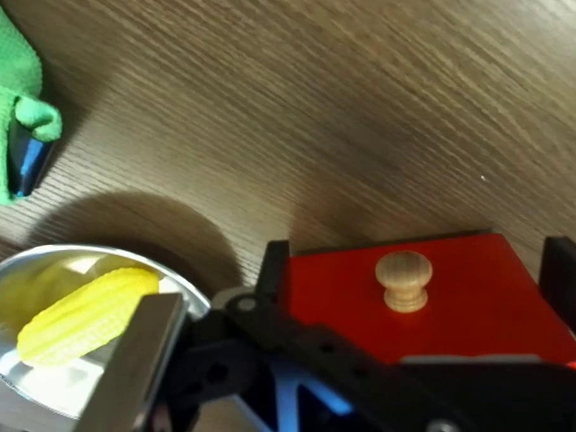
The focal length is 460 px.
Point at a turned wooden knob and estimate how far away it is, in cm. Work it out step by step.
Location: (403, 266)
Endpoints: (404, 250), (404, 312)
Apparent size = 312 - 250 = 62 px
Real size ≈ 2.6 cm
Depth = focal length · real size / apparent size = 460 · 2.6 / 62 = 19.3 cm
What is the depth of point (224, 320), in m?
0.11
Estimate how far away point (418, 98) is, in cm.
21.1
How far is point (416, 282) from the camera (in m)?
0.18
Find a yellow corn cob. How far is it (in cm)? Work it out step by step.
Location: (85, 320)
Endpoints: (73, 292), (105, 343)
Apparent size = √((105 - 73)² + (343 - 292)²) = 60 px
Real size ≈ 3.2 cm
Depth = focal length · real size / apparent size = 460 · 3.2 / 60 = 24.5 cm
